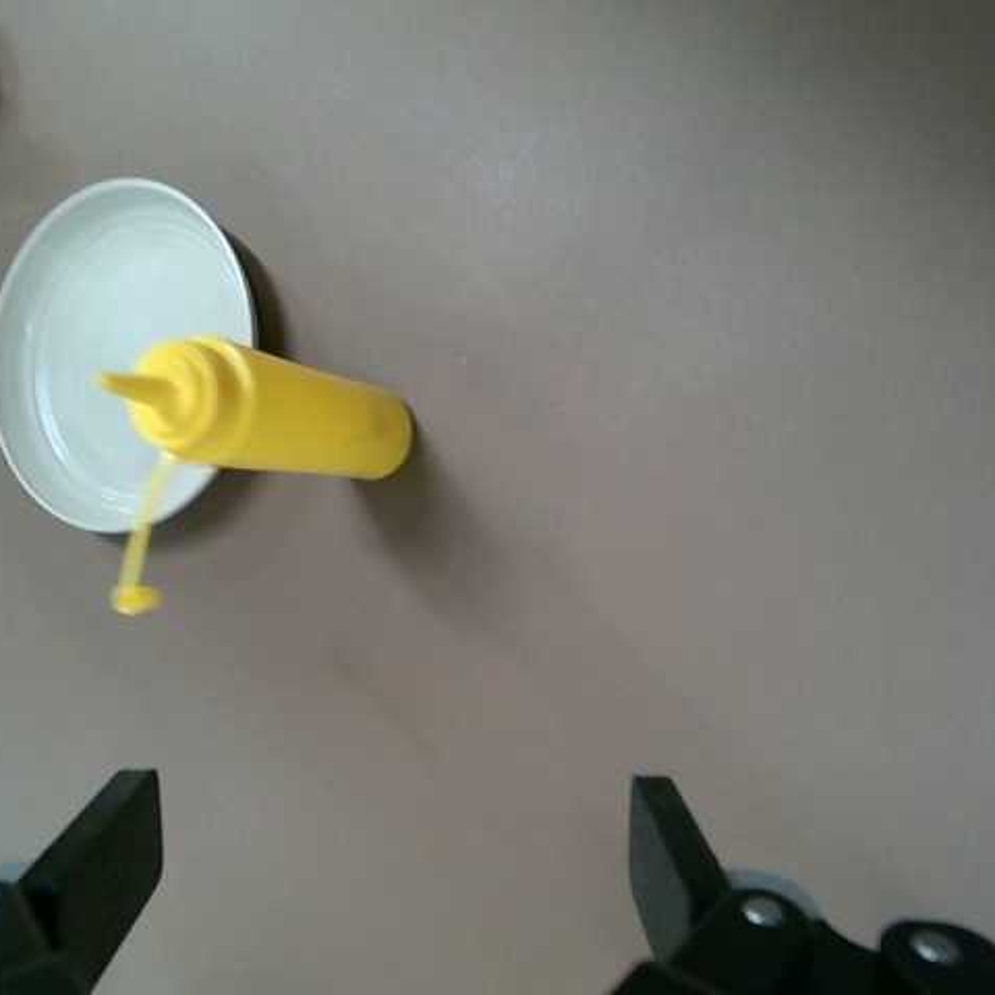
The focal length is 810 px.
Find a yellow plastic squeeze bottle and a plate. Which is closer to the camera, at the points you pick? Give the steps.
Yellow plastic squeeze bottle: at (216, 403), depth ≈ 27.0 cm
Plate: at (129, 268), depth ≈ 46.4 cm
Depths: 27.0 < 46.4
Closer to the camera: yellow plastic squeeze bottle
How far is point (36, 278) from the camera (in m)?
0.48
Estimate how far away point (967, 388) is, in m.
0.31
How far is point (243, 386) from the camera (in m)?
0.28
